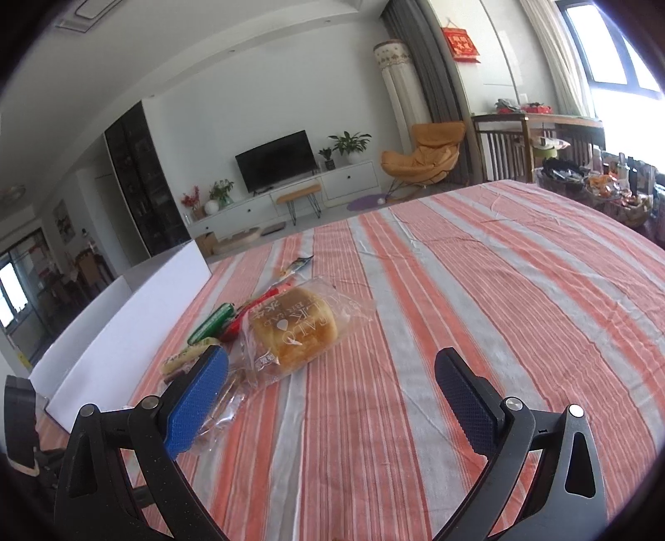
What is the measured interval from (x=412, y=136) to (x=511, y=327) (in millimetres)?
2691

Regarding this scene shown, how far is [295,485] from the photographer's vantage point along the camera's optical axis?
0.455ft

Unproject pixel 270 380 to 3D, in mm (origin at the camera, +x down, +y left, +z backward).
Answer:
(92, 51, -209)

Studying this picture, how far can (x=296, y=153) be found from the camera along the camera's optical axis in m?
2.622

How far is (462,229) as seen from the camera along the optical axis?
396mm

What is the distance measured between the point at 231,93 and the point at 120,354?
3083 mm

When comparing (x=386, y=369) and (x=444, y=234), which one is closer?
(x=386, y=369)

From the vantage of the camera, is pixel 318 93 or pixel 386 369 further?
pixel 318 93

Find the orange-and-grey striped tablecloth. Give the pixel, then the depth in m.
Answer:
[478, 300], 0.247 m

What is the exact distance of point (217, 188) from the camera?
273.6 cm

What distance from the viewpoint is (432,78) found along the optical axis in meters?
1.823

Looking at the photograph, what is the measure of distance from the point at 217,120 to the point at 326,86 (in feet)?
4.290

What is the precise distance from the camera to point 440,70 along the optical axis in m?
1.676

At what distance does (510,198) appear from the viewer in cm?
45.5

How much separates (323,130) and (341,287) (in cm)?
271.8

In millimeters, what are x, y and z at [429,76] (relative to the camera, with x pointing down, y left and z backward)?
(-1978, -1005, -1839)

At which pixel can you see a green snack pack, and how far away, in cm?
[210, 327], 33.9 cm

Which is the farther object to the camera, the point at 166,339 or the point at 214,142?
the point at 214,142

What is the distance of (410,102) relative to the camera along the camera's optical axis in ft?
6.892
